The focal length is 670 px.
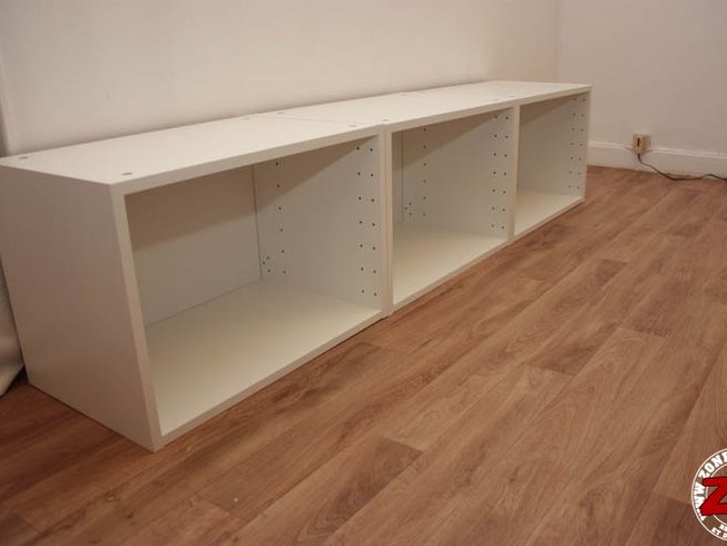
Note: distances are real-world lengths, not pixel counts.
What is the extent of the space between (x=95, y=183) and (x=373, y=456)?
54 cm

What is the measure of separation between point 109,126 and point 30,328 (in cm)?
39

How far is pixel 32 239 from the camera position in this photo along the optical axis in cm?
106

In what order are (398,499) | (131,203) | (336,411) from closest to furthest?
1. (398,499)
2. (336,411)
3. (131,203)

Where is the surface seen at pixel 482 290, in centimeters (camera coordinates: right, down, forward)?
(28, 4, 159)

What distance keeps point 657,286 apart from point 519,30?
56.3 inches

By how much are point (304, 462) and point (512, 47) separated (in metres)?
2.08

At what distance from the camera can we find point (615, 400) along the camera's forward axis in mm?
1105

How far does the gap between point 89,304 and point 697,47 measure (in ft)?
8.24

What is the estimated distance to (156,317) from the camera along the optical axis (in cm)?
141

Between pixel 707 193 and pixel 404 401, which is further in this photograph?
pixel 707 193

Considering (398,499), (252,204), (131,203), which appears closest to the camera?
(398,499)

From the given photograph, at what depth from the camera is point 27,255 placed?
3.58ft

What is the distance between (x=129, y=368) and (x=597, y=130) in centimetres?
250

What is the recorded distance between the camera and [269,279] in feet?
5.30

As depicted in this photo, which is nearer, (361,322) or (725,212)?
(361,322)

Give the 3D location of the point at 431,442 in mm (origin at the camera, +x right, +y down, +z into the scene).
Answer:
(103, 256, 1013)

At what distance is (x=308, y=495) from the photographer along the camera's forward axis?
2.99 feet

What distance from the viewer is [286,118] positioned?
1.43m

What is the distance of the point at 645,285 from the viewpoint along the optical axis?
1585 millimetres

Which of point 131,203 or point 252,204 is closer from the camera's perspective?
point 131,203

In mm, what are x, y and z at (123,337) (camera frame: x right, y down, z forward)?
(-345, 92, 978)

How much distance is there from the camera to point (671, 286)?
1573mm
